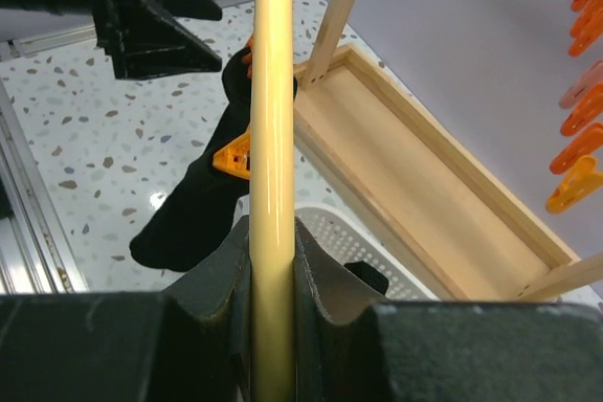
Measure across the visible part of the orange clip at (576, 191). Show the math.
Actual size ≈ 2.4 cm
Edges: (565, 177), (583, 199)
Size in the image = √((583 − 565)² + (199 − 177)²) = 28 px
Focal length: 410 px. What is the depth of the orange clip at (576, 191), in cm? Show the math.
Distance = focal length × actual size / size in the image = 410 × 2.4 / 28 = 35.1 cm
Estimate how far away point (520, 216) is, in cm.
69.9
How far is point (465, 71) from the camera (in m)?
0.75
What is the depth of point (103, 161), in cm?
64.6
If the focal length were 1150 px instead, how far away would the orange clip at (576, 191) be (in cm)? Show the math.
Distance = focal length × actual size / size in the image = 1150 × 2.4 / 28 = 98.6 cm
